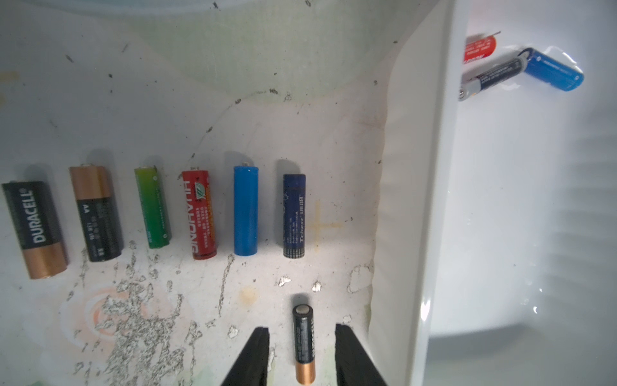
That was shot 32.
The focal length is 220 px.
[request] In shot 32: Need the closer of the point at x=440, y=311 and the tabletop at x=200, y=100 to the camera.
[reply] tabletop at x=200, y=100
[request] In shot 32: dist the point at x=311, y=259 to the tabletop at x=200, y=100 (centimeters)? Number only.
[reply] 11.2
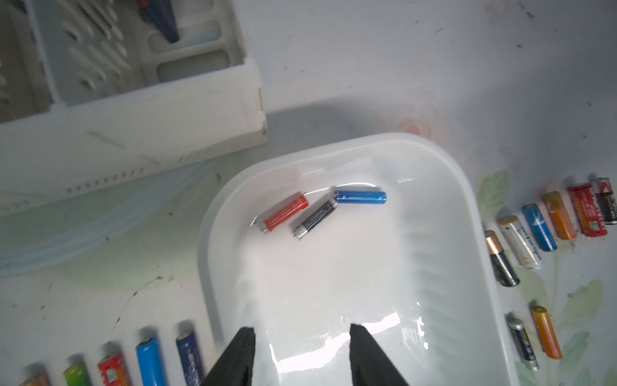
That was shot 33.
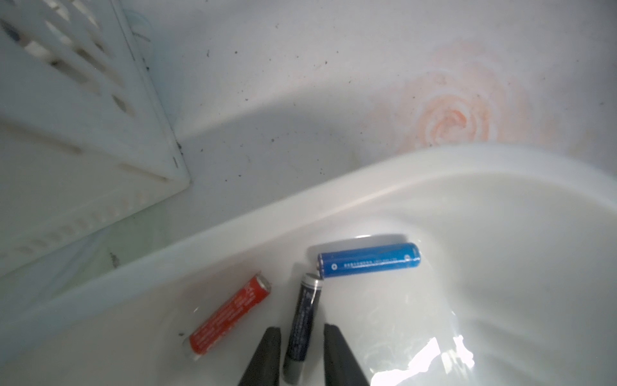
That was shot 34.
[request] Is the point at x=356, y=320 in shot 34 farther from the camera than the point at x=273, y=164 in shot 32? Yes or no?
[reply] no
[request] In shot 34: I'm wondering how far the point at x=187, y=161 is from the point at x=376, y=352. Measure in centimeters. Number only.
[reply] 11.6
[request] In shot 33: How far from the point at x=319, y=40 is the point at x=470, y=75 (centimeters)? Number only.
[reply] 14.3
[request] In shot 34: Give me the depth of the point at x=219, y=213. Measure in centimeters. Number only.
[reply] 9.9
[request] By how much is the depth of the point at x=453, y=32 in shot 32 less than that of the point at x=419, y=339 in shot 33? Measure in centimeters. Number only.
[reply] 11.9
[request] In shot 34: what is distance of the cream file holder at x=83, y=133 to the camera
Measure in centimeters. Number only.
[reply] 5.8
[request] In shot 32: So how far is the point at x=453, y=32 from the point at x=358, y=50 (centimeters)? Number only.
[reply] 6.9
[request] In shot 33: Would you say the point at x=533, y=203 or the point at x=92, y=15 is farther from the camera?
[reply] point at x=533, y=203
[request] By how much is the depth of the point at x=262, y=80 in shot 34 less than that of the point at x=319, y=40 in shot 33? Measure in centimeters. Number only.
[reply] 8.3
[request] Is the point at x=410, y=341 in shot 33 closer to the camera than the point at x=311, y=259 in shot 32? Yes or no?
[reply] no
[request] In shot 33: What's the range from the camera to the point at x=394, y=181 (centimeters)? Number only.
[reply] 18.2
